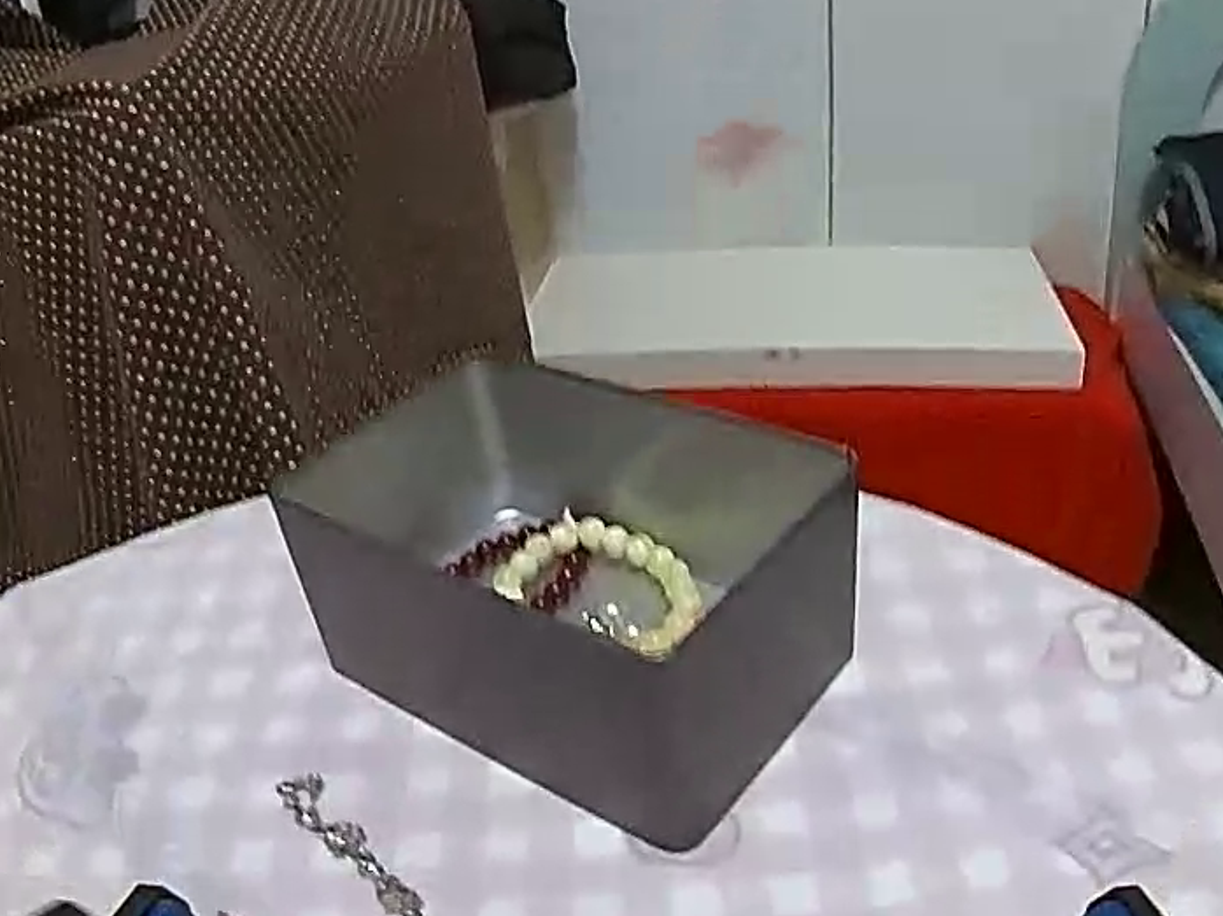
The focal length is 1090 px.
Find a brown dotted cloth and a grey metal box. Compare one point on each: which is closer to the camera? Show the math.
Brown dotted cloth: pixel (69, 295), depth ≈ 65.6 cm
Grey metal box: pixel (642, 746), depth ≈ 24.9 cm
Depths: 24.9 < 65.6
Answer: grey metal box
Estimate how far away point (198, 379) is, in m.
0.667
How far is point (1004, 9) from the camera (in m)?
1.110
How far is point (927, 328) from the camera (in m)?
1.132
